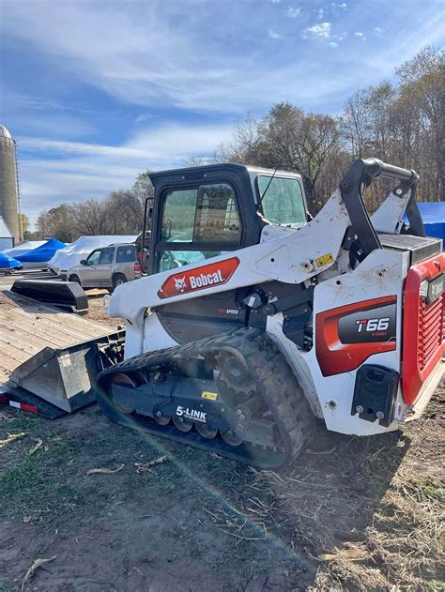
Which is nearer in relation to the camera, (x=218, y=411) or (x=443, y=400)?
(x=218, y=411)

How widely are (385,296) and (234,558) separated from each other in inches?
72.3

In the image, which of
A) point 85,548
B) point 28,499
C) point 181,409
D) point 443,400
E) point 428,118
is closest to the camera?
point 85,548

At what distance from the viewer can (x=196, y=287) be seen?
4016 mm

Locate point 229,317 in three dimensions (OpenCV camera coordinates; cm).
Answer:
(6, 19, 407)

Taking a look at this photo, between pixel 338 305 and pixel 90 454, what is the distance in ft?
7.88

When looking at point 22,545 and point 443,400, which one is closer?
point 22,545

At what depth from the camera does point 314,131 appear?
95.3 ft

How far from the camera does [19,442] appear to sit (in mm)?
4180

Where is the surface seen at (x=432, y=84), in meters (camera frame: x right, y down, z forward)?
(10.61, -10.68, 23.56)

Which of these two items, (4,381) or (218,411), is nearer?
(218,411)

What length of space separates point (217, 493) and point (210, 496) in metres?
0.06

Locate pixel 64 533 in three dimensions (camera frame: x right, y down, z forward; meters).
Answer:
(-0.99, 1.49, 2.93)

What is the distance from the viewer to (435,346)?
146 inches

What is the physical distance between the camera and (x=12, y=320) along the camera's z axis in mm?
7055

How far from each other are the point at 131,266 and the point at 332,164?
57.4 ft

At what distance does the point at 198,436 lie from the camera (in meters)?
3.97

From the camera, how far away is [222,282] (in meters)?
3.84

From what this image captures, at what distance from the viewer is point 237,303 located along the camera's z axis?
3.99m

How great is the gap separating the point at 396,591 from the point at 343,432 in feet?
3.57

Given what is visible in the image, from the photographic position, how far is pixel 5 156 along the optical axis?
198 ft

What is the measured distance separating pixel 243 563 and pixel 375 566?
73 centimetres

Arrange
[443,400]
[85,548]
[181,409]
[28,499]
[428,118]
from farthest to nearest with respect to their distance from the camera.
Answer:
[428,118] > [443,400] > [181,409] > [28,499] > [85,548]
